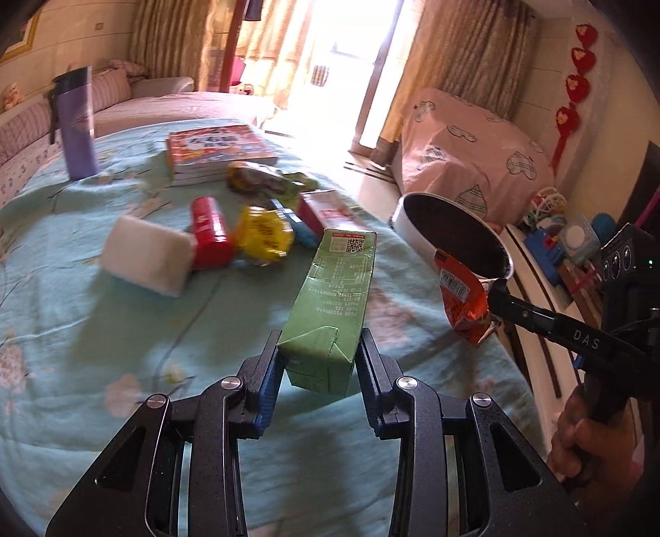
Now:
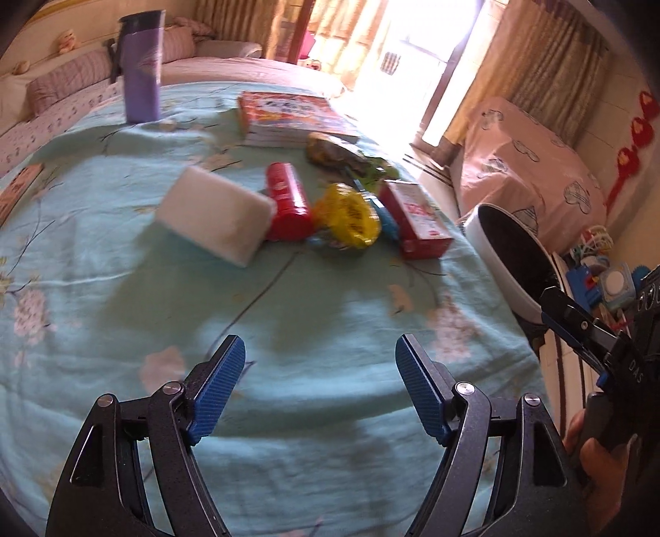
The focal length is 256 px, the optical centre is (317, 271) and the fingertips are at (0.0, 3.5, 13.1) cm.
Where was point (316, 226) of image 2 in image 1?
[234, 249]
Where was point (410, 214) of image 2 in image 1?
[325, 219]
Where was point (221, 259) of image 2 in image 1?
[158, 294]
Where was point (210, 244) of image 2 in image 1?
[146, 282]
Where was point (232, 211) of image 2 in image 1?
[158, 251]
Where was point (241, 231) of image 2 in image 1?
[168, 267]
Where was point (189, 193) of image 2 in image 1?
[122, 242]
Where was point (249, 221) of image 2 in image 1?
[173, 256]
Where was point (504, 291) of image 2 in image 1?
[440, 271]
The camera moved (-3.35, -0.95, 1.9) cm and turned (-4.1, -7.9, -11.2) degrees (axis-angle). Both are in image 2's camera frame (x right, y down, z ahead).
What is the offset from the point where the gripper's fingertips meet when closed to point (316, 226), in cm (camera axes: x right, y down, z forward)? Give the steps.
In image 1: (234, 249)
Lens distortion: too large to triangulate
Depth ≈ 19.5 cm
Right of the camera = (x - centre x) * depth / focal length = (316 - 317) * 19.5 / 256 = -0.1 cm
Down from the camera = (y - centre y) * depth / focal length = (226 - 271) * 19.5 / 256 = -3.4 cm
Offset = (right, down, depth) - fingertips = (-0.1, -3.4, 19.5) - (0.0, 3.5, 13.1) = (-0.1, -6.9, 6.4) cm
Between the fingers? no
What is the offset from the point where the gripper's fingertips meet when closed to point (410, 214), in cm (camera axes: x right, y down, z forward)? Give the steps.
In image 1: (325, 219)
Lens distortion: too large to triangulate
Depth ≈ 22.7 cm
Right of the camera ≈ 8.8 cm
Down from the camera ≈ -5.5 cm
Offset = (right, down, depth) - fingertips = (8.8, -5.5, 22.7) - (0.0, 3.5, 13.1) = (8.8, -9.0, 9.6) cm
Between the fingers? no
